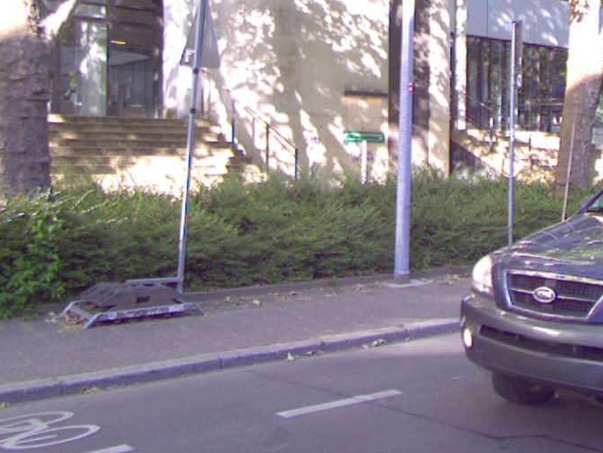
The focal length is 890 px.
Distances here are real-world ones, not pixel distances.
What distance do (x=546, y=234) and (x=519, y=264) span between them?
30 centimetres

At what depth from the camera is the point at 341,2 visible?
1984 centimetres

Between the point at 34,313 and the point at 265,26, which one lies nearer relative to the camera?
the point at 34,313

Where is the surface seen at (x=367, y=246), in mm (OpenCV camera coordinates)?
(816, 222, 10727)

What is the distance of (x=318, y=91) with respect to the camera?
19.7m

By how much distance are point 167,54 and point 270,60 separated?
3.09 meters

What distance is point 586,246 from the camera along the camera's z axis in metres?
4.78

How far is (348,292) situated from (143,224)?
230cm

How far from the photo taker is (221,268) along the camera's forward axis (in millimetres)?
9492

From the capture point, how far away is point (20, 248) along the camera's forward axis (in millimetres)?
8224

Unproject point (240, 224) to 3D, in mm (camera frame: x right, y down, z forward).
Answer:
(-706, -33, 10652)

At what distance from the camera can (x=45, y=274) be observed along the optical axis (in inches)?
326

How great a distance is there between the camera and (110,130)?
56.4ft

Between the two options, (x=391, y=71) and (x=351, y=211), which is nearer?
(x=351, y=211)

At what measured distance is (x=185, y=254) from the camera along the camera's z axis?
30.1 ft

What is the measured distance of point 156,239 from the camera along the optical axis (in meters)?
9.24

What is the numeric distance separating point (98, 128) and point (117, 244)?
28.7 feet

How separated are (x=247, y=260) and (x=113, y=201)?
1655 millimetres

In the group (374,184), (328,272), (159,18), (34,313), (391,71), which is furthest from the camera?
(159,18)

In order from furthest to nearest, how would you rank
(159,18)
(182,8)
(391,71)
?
(159,18) → (391,71) → (182,8)

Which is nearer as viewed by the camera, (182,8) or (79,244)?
(79,244)

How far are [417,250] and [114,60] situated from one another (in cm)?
1528

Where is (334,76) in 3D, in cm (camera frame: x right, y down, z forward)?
(76, -327, 1989)
